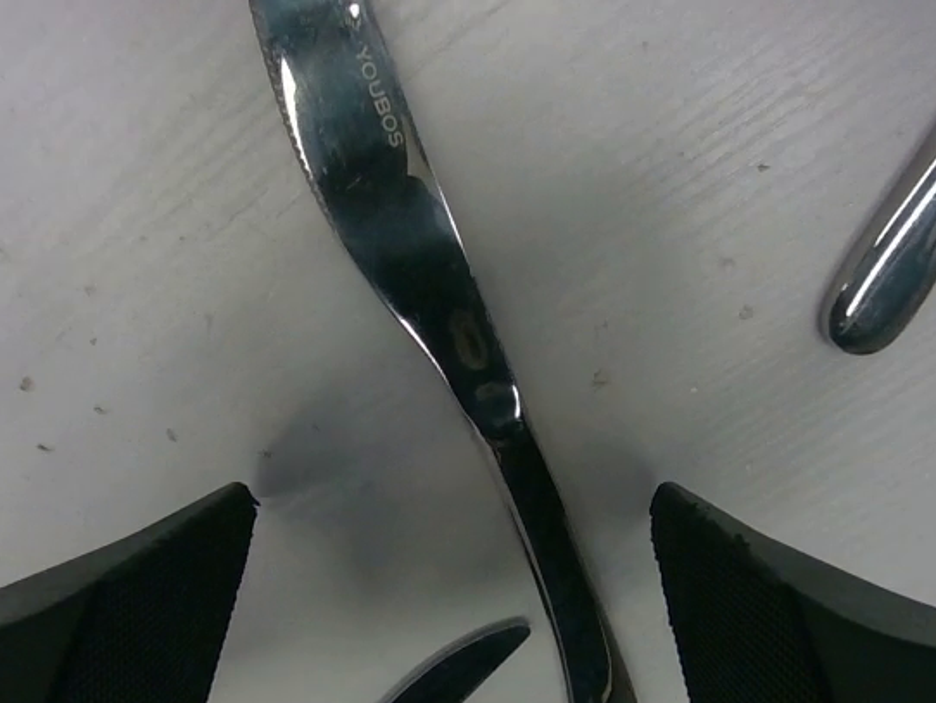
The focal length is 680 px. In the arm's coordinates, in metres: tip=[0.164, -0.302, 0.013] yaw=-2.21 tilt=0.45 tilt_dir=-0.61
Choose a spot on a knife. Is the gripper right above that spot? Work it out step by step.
Knife: at (453, 674)
Going straight down, the gripper lands at: (445, 512)
Gap right in the picture ≈ 0.001 m
Gap up in the picture ≈ -0.050 m
Picture right, in the arm's axes = (cos(yaw), sin(yaw)) = (cos(-2.21), sin(-2.21)) = (-0.597, -0.803)
Picture up, in the arm's axes = (-sin(yaw), cos(yaw)) = (0.803, -0.597)
Move = gap right * picture right + gap up * picture up = 0.001 * (-0.597, -0.803) + (-0.050) * (0.803, -0.597) = (-0.041, 0.029) m
New position = tip + move = (0.164, -0.302) + (-0.041, 0.029) = (0.123, -0.273) m
Length of the move = sqrt((-0.041)^2 + 0.029^2) = 0.050 m
Lined up (within 0.02 m)? 0.050 >= 0.02, so no
